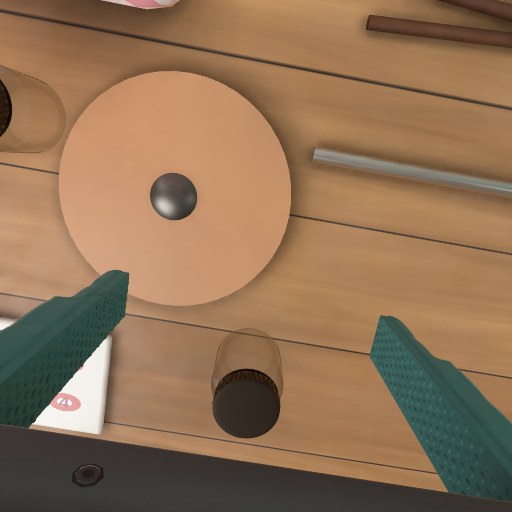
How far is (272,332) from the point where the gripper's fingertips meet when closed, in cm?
15.0

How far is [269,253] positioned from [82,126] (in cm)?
17.0

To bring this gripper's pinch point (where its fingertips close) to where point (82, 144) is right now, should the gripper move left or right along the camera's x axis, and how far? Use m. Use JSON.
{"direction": "left", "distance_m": 0.129}

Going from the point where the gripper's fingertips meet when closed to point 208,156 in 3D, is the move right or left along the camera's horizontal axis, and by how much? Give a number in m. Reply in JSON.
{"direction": "left", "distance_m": 0.034}

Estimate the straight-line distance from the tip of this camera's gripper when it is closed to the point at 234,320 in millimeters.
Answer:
146

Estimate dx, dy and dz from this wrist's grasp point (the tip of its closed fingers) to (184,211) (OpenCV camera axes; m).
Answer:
(-0.052, -0.064, 0.097)

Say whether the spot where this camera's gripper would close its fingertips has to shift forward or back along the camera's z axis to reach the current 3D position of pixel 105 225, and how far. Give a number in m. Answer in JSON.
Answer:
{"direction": "forward", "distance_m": 0.107}

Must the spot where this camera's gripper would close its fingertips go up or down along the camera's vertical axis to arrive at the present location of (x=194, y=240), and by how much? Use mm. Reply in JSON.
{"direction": "up", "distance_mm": 43}

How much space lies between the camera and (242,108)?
0.966ft

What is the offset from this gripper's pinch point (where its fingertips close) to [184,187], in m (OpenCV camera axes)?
(-0.051, -0.082, 0.092)

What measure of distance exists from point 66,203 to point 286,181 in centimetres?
17.2

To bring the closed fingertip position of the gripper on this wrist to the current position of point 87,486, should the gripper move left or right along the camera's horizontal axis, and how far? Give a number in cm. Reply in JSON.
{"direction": "left", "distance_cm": 2.4}

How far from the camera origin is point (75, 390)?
0.355 m

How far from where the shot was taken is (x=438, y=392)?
138mm

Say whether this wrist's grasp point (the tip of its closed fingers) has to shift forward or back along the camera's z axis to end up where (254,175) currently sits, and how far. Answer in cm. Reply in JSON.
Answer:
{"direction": "forward", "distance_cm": 9.8}

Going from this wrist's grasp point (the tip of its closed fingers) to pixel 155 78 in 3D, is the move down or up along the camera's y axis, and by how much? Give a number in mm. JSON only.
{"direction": "up", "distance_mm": 159}

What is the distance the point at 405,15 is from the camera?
293mm

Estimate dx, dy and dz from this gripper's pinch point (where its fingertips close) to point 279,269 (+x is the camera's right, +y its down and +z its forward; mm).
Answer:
(22, -19, 132)

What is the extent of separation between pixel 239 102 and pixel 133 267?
0.152 metres

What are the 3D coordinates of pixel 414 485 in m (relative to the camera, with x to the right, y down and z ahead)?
(0.153, 0.222, 0.387)
